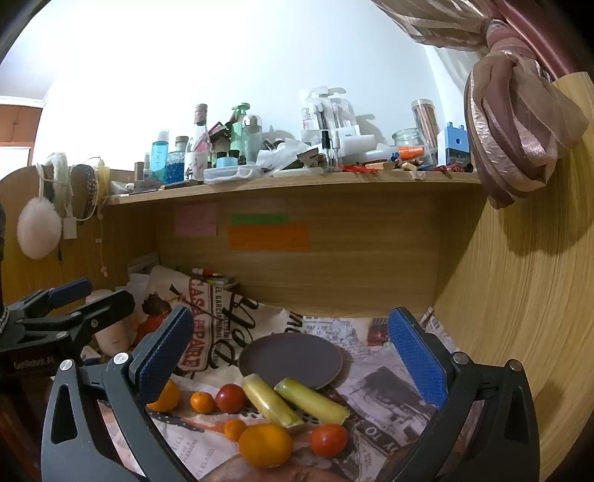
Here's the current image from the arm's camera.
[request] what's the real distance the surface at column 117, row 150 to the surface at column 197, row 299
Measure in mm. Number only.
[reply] 677
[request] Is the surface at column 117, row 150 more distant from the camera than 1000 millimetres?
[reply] No
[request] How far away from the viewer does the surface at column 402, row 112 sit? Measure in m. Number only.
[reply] 0.438
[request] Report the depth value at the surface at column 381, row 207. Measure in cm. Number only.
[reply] 47.4
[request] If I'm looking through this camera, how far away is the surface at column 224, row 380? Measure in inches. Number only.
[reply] 13.7
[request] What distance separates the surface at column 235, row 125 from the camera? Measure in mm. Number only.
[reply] 440
